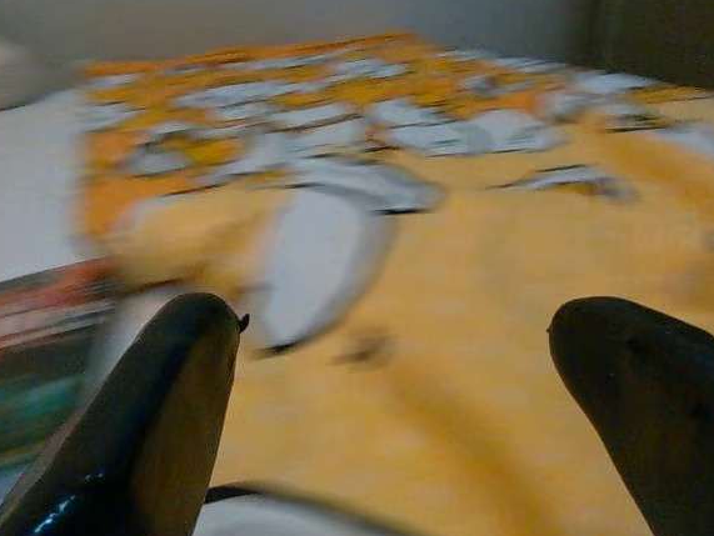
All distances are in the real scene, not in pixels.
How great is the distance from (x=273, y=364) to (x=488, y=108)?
557mm

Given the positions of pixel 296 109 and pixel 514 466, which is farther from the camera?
pixel 296 109

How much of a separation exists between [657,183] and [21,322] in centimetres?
50.3

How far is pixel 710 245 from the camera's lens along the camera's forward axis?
0.898 feet

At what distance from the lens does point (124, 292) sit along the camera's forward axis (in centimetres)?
36.1

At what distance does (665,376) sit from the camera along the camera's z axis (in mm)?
72

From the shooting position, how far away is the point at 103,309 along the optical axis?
0.345 meters

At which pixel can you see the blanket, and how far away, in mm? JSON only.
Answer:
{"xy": [465, 261], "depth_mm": 277}

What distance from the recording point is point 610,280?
0.894ft

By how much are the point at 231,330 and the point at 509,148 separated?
1.677 feet

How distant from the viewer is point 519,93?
0.743m

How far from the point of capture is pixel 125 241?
0.357 meters

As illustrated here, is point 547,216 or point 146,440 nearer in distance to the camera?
point 146,440

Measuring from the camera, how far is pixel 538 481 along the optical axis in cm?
20.5

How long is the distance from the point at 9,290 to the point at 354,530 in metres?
0.324

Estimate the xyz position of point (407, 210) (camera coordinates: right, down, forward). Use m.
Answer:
(0.030, -0.034, 0.309)

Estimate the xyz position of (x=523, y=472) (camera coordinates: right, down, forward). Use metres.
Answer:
(0.068, 0.085, 0.209)

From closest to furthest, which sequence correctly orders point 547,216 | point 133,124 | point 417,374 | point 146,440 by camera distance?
point 146,440 → point 417,374 → point 547,216 → point 133,124
